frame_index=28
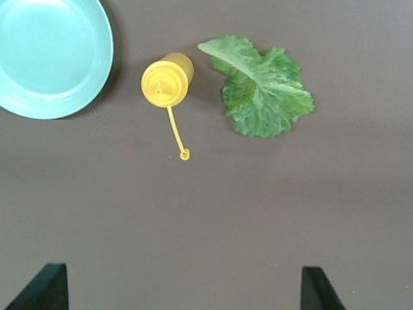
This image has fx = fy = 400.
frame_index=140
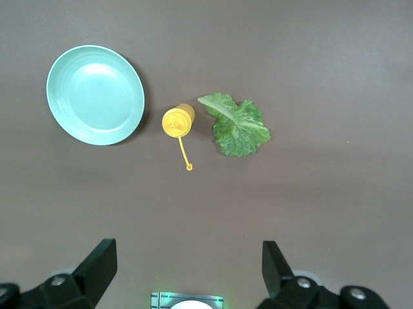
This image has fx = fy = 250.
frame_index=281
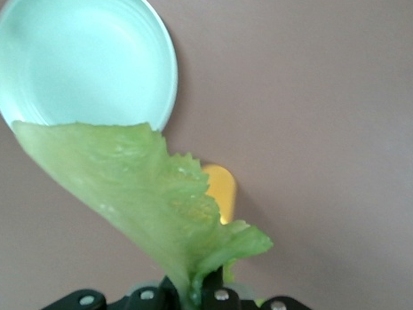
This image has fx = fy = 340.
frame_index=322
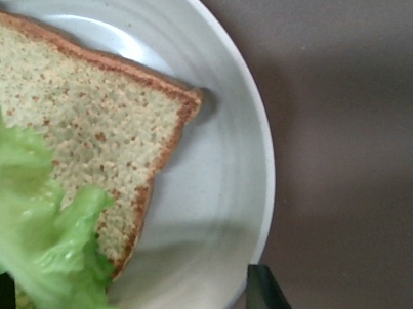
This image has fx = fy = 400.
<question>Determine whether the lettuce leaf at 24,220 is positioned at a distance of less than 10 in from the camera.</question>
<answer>yes</answer>
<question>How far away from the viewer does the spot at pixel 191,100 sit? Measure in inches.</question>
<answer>Around 6.4 in.</answer>
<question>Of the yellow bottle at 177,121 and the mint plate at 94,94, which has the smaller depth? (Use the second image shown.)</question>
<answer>The yellow bottle is nearer.</answer>
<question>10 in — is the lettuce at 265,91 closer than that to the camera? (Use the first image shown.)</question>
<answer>no</answer>
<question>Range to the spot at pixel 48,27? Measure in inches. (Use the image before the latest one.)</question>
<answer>Somewhere near 14.5 in.</answer>
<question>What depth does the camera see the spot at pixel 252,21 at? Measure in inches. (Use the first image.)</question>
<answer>Approximately 20.2 in.</answer>
